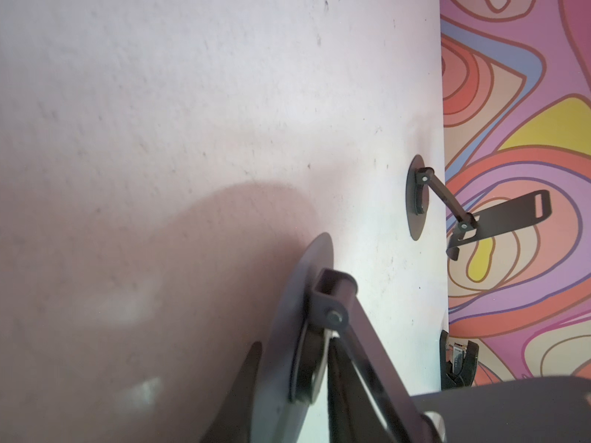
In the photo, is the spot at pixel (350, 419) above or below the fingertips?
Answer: Below.
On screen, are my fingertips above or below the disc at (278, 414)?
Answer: Above.
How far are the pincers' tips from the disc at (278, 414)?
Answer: About 0.018 metres.
